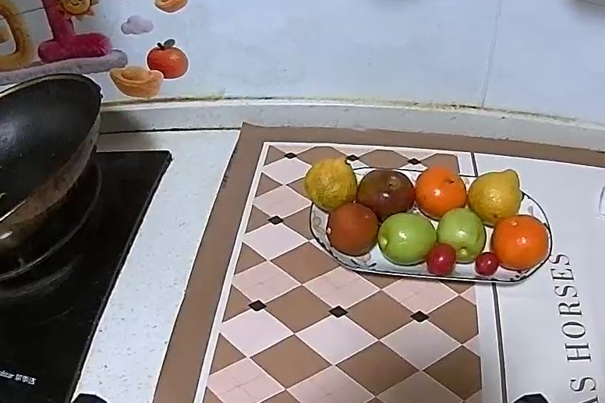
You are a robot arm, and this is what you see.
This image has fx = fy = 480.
1. How much is the width of the fruit at (405,237) (mm)? No need to be exact.
59 mm.
2. From where this photo was taken, how far away is the fruit at (405,237) (mm)? No need to be exact.
469 mm.
